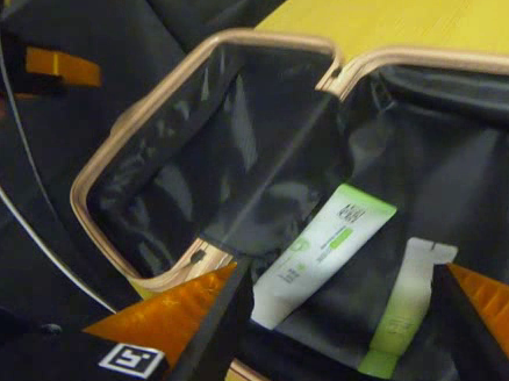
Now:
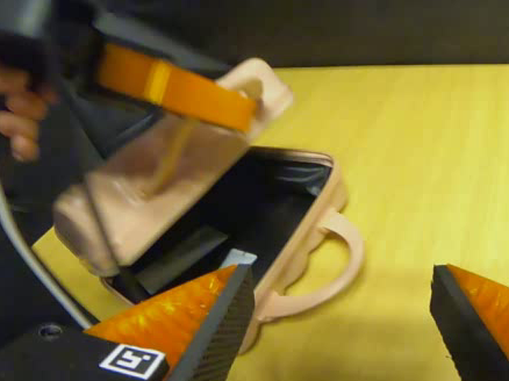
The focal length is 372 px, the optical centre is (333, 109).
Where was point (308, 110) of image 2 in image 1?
[495, 3]
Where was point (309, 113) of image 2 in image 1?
[498, 6]
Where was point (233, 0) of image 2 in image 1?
out of view
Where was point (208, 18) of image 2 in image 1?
out of view
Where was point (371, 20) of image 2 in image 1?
out of view
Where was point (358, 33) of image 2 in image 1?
out of view
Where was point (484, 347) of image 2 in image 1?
on the gripper
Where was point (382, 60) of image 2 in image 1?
out of view
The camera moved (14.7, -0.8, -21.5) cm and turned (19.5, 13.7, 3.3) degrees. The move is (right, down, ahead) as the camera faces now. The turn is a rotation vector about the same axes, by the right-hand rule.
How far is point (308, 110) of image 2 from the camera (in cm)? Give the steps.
Match in image 1: (495, 3)
Lens distortion: too large to triangulate
Depth by eye ≈ 74.0 cm
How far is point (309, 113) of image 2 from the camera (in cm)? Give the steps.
Match in image 1: (498, 6)
Lens distortion: too large to triangulate
Depth by eye ≈ 73.1 cm
